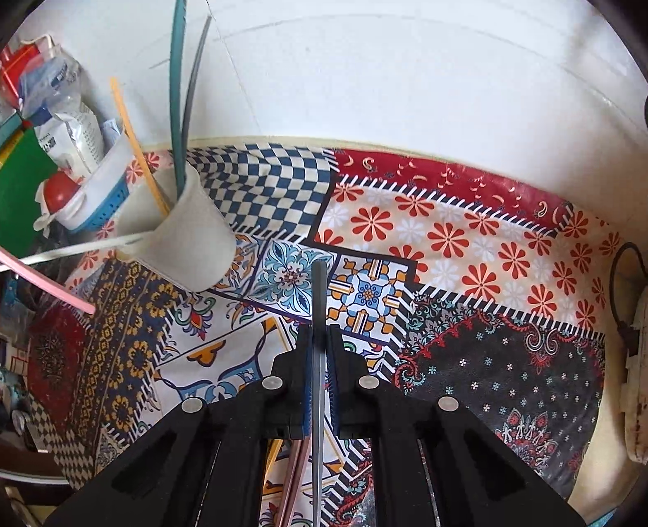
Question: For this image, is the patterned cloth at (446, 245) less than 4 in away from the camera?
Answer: no

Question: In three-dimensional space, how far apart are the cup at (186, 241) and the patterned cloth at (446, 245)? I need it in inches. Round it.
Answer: 9 in or so.

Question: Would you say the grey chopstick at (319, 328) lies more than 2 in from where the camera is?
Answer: yes

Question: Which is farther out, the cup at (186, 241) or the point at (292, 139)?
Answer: My answer is the point at (292, 139).

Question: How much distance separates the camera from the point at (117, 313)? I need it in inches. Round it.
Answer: Its depth is about 9 in.

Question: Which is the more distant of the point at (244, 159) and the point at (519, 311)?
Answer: Probably the point at (244, 159).

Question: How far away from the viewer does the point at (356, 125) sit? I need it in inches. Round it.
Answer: The point at (356, 125) sits about 8 in away.

